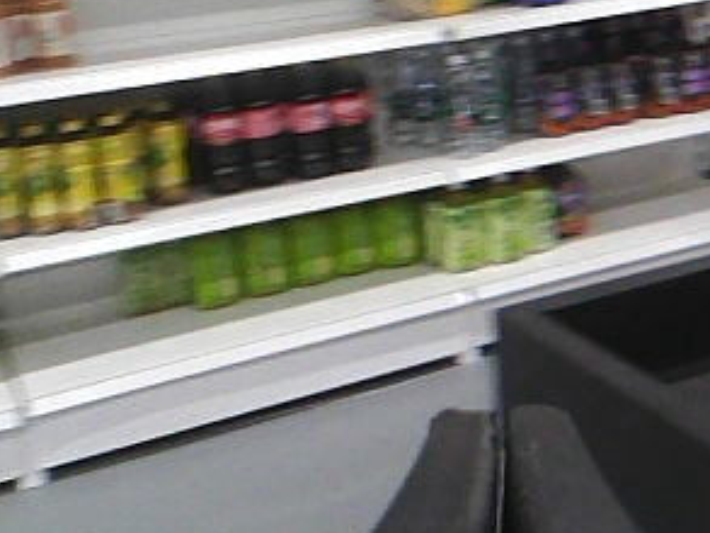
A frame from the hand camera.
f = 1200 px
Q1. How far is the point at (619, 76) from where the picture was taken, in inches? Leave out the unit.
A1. 105.6

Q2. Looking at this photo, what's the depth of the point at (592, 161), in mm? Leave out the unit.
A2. 3026

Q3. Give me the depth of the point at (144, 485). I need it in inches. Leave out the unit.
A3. 88.7

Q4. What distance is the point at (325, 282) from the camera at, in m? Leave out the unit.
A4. 2.693

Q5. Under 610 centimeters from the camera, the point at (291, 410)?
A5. yes

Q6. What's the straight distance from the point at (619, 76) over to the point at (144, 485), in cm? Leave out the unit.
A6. 135.0

